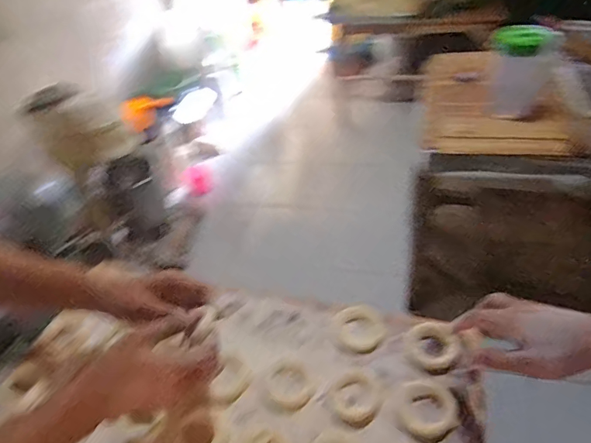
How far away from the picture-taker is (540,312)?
438 mm

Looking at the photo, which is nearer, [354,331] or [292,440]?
[292,440]

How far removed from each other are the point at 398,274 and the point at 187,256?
1.021 meters

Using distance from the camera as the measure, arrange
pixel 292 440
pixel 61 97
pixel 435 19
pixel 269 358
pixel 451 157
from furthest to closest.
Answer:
pixel 435 19 → pixel 61 97 → pixel 451 157 → pixel 269 358 → pixel 292 440

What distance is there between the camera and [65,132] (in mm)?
1815

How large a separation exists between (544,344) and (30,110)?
1.877 metres

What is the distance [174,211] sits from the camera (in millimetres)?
2161

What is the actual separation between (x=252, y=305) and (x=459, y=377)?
0.293m

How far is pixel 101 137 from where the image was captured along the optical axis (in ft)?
6.157

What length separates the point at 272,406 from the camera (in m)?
0.546

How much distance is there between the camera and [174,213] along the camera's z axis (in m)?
2.161

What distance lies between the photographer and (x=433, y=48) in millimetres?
2424

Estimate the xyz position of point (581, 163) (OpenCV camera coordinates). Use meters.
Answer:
(0.757, -0.153, 1.193)

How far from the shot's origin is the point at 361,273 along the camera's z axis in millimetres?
2335

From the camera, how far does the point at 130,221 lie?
212.6 cm

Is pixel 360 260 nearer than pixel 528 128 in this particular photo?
No

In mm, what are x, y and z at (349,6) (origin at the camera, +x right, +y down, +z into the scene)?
(303, -1211, 2535)

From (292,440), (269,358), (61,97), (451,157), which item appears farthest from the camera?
(61,97)

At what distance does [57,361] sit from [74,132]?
143.3 centimetres

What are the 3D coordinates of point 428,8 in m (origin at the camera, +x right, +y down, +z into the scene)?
(0.674, -1.082, 2.281)

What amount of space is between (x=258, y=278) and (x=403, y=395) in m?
1.944

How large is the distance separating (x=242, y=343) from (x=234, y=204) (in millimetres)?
1808

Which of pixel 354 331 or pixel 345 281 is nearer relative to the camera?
pixel 354 331
